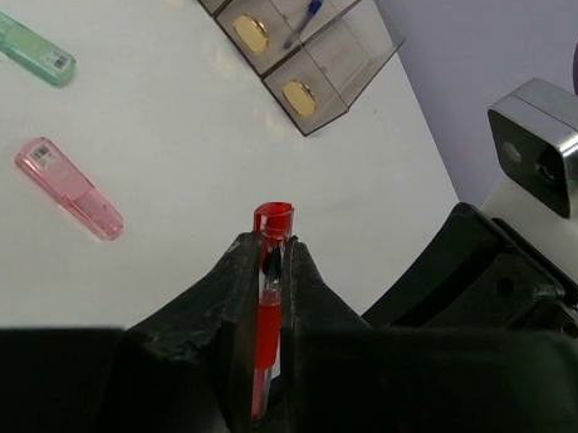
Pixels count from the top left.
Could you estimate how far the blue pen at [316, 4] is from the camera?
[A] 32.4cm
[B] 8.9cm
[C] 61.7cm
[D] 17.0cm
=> [C]
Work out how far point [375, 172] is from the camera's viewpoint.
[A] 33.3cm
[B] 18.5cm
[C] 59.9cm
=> [C]
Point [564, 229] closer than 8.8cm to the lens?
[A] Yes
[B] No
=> [B]
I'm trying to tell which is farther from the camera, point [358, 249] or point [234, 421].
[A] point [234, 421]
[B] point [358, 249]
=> [B]
